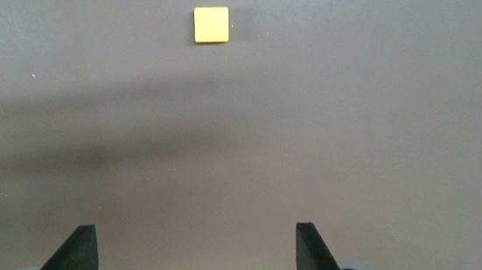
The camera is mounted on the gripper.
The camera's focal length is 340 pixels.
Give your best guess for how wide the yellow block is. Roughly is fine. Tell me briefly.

Best guess: 5 cm.

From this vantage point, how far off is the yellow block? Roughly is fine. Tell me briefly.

It's roughly 50 cm from the lens.

